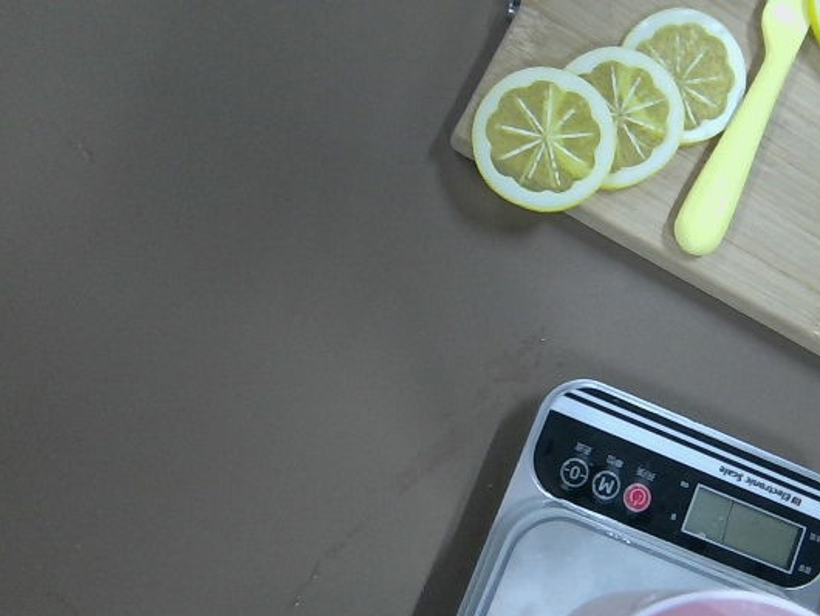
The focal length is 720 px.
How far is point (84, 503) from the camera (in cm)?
28.1
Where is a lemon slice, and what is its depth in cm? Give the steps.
Pixel: (638, 88)
Edge pixels: (613, 47), (651, 174)
Size in the image = √((651 - 613)² + (174 - 47)²) = 133 px
True size ≈ 5.4 cm
Depth = focal length × true size / size in the image = 720 × 5.4 / 133 = 29.2 cm
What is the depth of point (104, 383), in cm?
28.3
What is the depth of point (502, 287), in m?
0.309
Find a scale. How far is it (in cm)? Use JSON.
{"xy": [627, 496], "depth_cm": 29.5}
